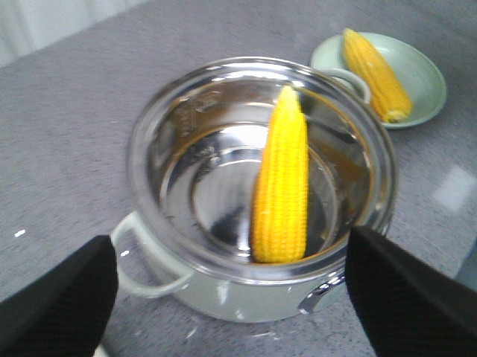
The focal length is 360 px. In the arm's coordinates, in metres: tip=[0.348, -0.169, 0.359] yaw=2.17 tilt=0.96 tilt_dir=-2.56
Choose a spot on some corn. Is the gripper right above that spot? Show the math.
Corn: pixel (391, 103)
Spot straight below the gripper: (216, 352)
Gap right in the image ≈ 0.227 m
Gap up in the image ≈ 0.290 m
Image right, in the arm's axes = (cos(yaw), sin(yaw)) = (cos(2.17), sin(2.17)) = (-0.564, 0.826)
Image up, in the arm's axes = (-sin(yaw), cos(yaw)) = (-0.826, -0.564)
Move = gap right × image right + gap up × image up = 0.227 × (-0.564, 0.826) + 0.290 × (-0.826, -0.564) = (-0.368, 0.024) m
Target = tip + move = (0.348, -0.169) + (-0.368, 0.024) = (-0.020, -0.145) m
Distance to move = √((-0.368)² + 0.024²) = 0.369 m
Lined up (within 0.02 m)? 0.369 ≥ 0.02, so no
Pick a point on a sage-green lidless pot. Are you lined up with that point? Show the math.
Sage-green lidless pot: pixel (199, 135)
Spot straight below the gripper: (216, 352)
Gap right in the image ≈ -0.024 m
Gap up in the image ≈ 0.214 m
Image right, in the arm's axes = (cos(yaw), sin(yaw)) = (cos(2.17), sin(2.17)) = (-0.564, 0.826)
Image up, in the arm's axes = (-sin(yaw), cos(yaw)) = (-0.826, -0.564)
Move = gap right × image right + gap up × image up = -0.024 × (-0.564, 0.826) + 0.214 × (-0.826, -0.564) = (-0.163, -0.141) m
Target = tip + move = (0.348, -0.169) + (-0.163, -0.141) = (0.185, -0.310) m
Distance to move = √((-0.163)² + (-0.141)²) = 0.216 m
Lined up (within 0.02 m)? 0.216 ≥ 0.02, so no
